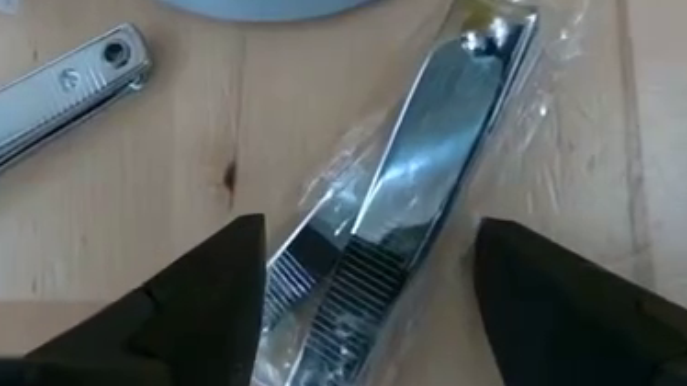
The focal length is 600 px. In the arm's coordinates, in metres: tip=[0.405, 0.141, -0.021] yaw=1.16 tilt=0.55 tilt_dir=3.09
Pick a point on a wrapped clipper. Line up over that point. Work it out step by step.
Wrapped clipper: pixel (397, 215)
Going straight down, the gripper lands at: (371, 236)
Gap right in the image: about 0.006 m
Gap up in the image: about 0.004 m
Image right, in the arm's axes = (cos(yaw), sin(yaw)) = (cos(1.16), sin(1.16)) = (0.399, 0.917)
Image up, in the arm's axes = (-sin(yaw), cos(yaw)) = (-0.917, 0.399)
Move = gap right * image right + gap up * image up = 0.006 * (0.399, 0.917) + 0.004 * (-0.917, 0.399) = (-0.001, 0.007) m
Goal = tip + move = (0.405, 0.141) + (-0.001, 0.007) = (0.404, 0.148) m
Distance to move = sqrt((-0.001)^2 + 0.007^2) = 0.007 m
Lined up to begin with (within 0.02 m)? 0.007 < 0.02, so yes
